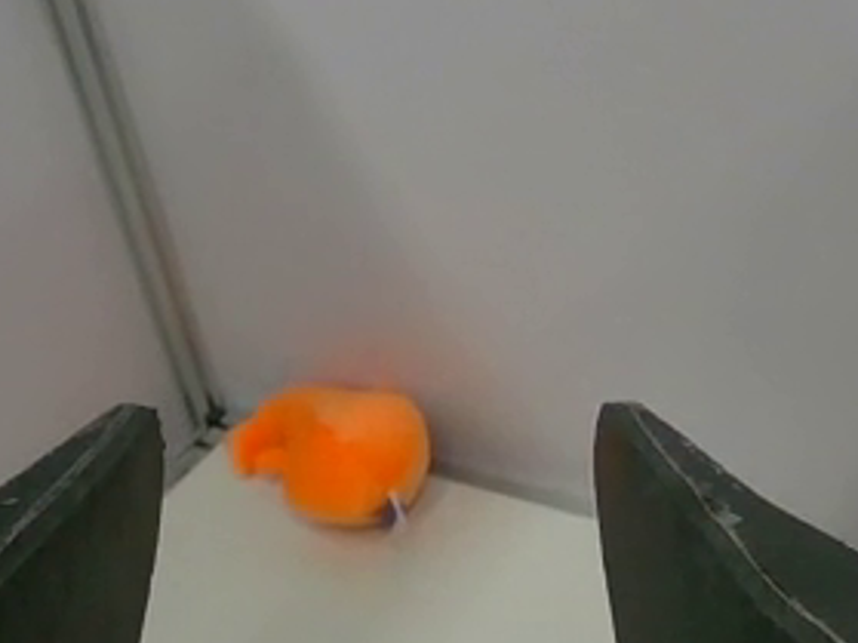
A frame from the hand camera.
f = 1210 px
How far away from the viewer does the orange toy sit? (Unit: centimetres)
~93.2 cm
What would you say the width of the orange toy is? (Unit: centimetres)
~11.3 cm
